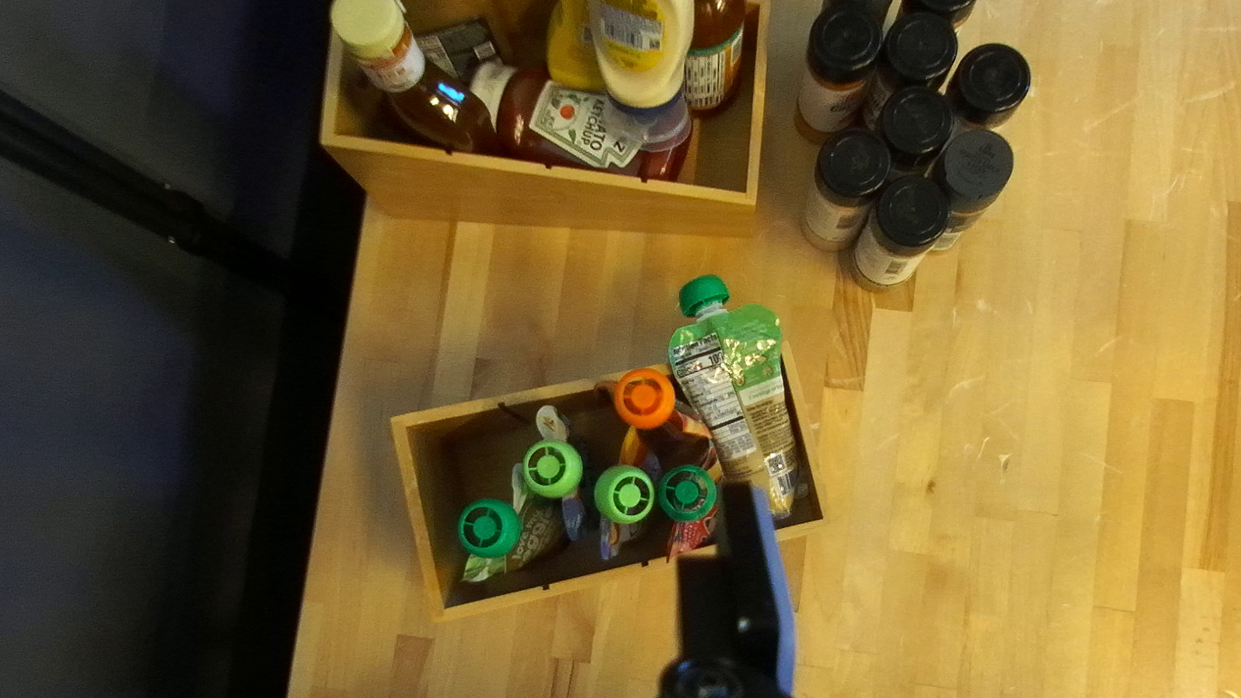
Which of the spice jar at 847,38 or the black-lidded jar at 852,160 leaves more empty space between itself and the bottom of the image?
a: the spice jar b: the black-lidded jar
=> a: the spice jar
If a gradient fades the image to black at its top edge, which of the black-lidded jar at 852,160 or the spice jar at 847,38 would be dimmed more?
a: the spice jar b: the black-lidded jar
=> a: the spice jar
